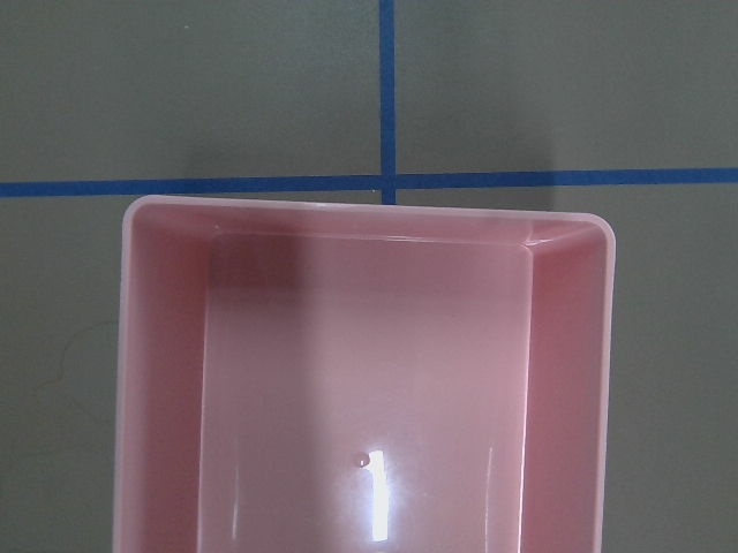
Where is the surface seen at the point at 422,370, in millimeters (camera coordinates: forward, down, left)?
(365, 65, -36)

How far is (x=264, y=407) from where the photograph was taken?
367mm

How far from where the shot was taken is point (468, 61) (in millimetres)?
366

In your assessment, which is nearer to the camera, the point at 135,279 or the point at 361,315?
the point at 135,279

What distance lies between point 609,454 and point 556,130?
22.6cm

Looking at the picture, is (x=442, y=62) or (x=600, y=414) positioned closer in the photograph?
(x=600, y=414)

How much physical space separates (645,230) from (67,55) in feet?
1.373

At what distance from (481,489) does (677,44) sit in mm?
332

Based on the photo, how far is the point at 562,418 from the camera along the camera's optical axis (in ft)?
1.024

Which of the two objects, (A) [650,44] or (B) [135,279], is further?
(A) [650,44]

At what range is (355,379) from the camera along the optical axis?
1.201 feet

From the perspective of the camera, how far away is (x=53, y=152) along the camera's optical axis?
1.223 feet

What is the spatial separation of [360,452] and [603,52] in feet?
1.052

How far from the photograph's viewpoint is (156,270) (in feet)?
0.974

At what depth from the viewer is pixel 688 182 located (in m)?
0.364

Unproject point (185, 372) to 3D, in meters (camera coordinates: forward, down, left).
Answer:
(0.340, 0.063, 0.118)

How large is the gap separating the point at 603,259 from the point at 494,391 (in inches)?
5.22

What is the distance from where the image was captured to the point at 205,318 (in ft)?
1.203

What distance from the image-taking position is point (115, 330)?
374 mm

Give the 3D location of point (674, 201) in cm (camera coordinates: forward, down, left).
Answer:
(36.4, -5.1, -20.7)

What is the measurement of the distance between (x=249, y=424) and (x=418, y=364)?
0.123 metres
